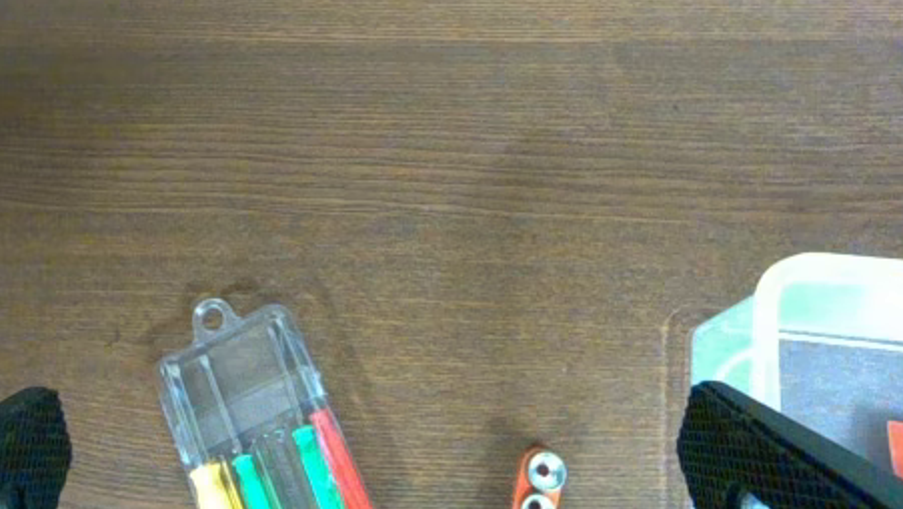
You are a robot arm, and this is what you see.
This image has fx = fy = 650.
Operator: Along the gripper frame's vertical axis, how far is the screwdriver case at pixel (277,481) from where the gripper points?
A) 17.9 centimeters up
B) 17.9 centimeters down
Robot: B
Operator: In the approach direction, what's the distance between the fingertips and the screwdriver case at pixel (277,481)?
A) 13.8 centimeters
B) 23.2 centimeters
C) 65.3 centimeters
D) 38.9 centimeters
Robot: A
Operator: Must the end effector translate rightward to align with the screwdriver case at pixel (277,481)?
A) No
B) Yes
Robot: A
